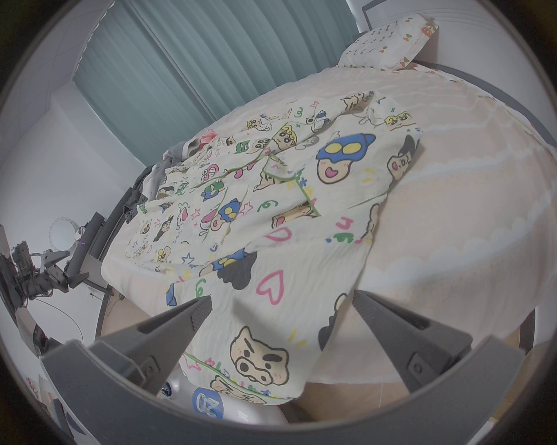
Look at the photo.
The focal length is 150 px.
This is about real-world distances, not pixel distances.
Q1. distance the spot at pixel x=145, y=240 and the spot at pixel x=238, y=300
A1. That's roughly 34.0 centimetres.

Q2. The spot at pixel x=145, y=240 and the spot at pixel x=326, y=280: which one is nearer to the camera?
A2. Looks like the spot at pixel x=326, y=280.

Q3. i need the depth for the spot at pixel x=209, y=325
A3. 10.2 centimetres from the camera.

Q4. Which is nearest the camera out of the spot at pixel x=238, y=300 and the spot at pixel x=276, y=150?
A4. The spot at pixel x=238, y=300 is in front.

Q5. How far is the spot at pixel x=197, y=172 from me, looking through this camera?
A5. The camera is 33.6 centimetres from the spot at pixel x=197, y=172.

